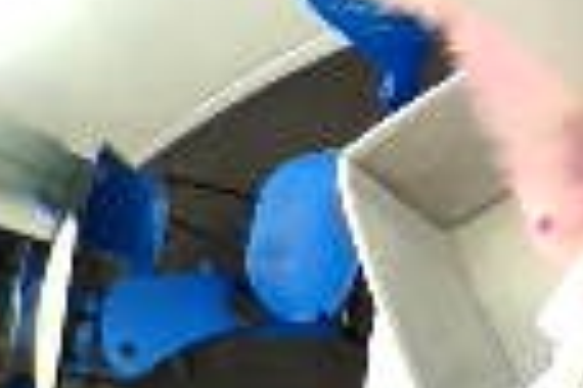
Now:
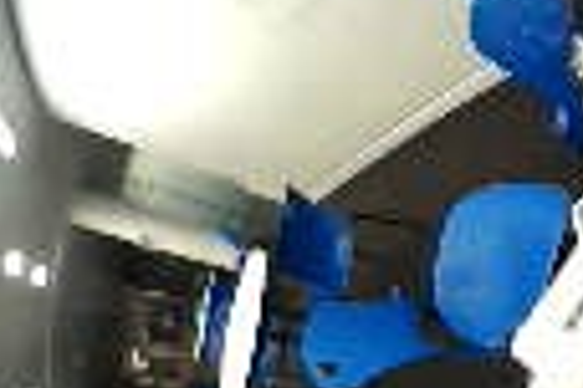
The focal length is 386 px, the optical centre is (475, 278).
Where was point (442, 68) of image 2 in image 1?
[279, 29]
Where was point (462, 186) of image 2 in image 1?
[289, 151]
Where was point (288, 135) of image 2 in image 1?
[117, 89]
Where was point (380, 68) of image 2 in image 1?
[220, 22]
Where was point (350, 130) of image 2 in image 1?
[180, 86]
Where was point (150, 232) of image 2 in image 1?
out of view
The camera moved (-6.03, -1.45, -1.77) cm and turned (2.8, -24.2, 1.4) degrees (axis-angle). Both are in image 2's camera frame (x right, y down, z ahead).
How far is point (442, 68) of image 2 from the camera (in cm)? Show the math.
Match in image 1: (279, 29)
Lens distortion: too large to triangulate
Depth by eye ≈ 215.1 cm
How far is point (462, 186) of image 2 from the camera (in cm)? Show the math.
Match in image 1: (289, 151)
Lens distortion: too large to triangulate
Depth by eye ≈ 218.1 cm
